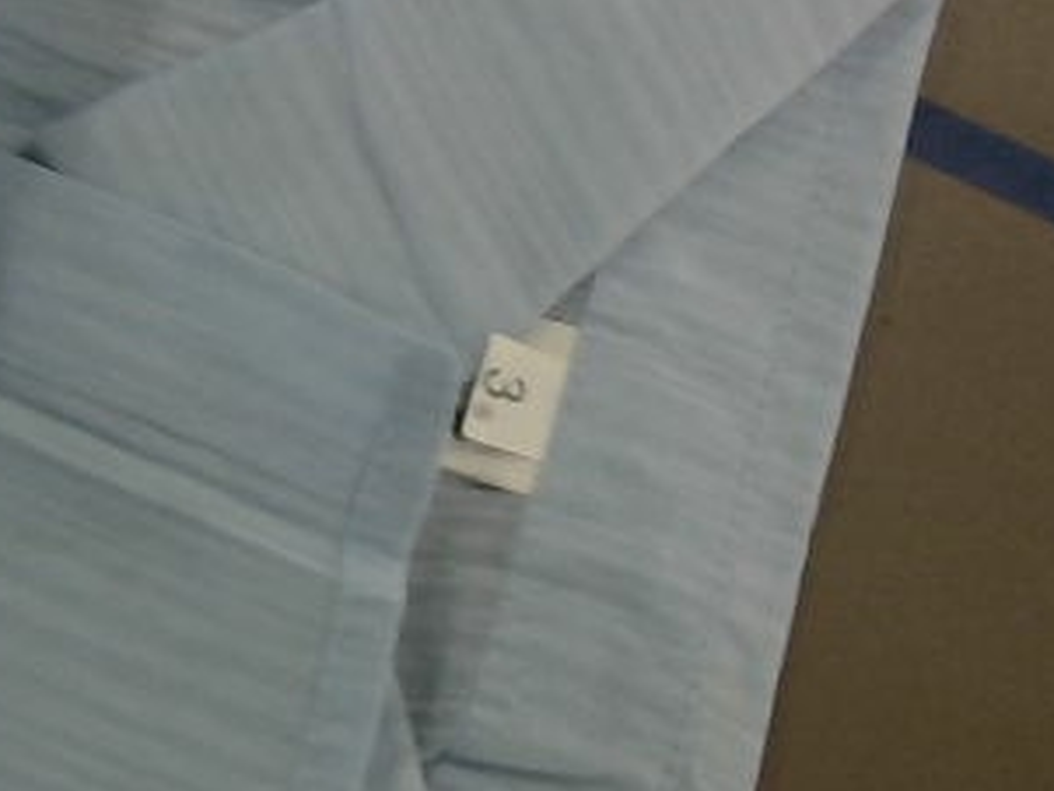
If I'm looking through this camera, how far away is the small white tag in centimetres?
22.0

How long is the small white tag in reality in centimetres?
2.4

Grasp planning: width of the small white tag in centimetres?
1.3

